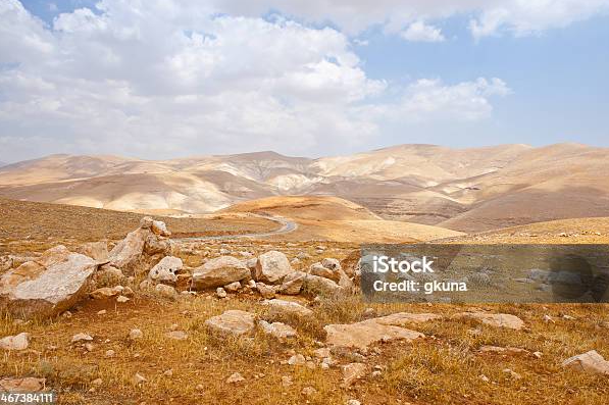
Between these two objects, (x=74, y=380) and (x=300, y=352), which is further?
(x=300, y=352)

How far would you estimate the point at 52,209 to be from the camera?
148 ft

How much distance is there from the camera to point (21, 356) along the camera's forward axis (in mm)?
6043

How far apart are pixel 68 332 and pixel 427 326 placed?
6.97 m

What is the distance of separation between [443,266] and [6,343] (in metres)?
15.0

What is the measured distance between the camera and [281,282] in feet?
38.6

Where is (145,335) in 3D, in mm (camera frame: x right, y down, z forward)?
(-2792, 2330, 7014)

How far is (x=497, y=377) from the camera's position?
625 centimetres

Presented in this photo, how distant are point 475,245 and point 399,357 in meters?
21.6

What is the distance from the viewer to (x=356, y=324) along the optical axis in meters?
8.24

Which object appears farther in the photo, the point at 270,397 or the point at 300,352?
the point at 300,352

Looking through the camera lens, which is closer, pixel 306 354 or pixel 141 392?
pixel 141 392

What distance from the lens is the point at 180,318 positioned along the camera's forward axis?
8.13 meters

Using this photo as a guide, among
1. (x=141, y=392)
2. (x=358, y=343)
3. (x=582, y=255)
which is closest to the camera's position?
(x=141, y=392)

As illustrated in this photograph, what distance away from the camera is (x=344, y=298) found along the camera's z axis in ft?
34.4

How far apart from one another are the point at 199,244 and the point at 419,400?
72.2ft

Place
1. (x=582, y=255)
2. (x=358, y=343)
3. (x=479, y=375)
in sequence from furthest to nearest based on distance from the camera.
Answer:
(x=582, y=255), (x=358, y=343), (x=479, y=375)

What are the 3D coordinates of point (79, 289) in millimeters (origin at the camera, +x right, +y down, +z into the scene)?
(-4606, 1776, 8175)

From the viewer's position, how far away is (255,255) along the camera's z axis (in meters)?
20.0

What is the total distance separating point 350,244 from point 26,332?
28025mm

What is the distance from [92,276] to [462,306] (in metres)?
9.46

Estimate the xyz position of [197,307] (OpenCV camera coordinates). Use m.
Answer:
(-2.39, 2.35, 8.93)

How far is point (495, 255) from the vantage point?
2068cm
